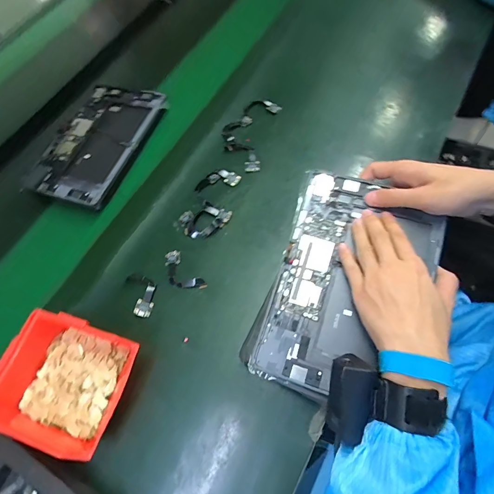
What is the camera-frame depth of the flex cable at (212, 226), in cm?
48.5
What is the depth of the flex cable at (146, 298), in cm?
44.2
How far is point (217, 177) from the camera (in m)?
0.51
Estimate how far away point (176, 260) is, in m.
0.45
